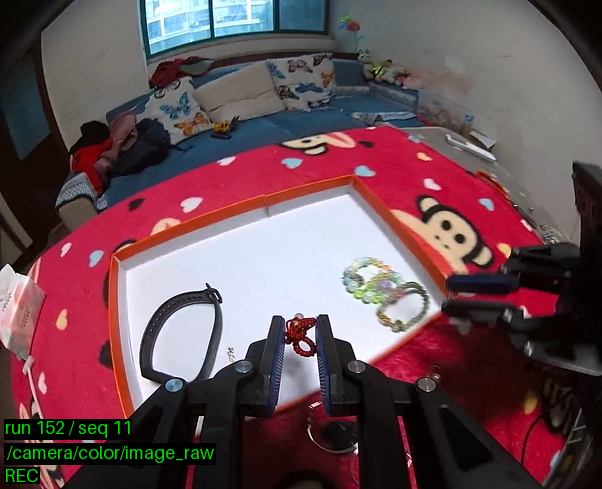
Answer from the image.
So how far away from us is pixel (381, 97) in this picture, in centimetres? 163.7
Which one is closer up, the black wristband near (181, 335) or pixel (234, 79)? black wristband near (181, 335)
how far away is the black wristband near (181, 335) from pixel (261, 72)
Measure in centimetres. 178.7
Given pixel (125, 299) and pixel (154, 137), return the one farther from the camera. pixel (154, 137)
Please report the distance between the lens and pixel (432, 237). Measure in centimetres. 25.8
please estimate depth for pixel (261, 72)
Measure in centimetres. 123.3
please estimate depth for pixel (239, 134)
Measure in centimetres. 114.7
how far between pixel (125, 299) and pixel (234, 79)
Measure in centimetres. 164.8
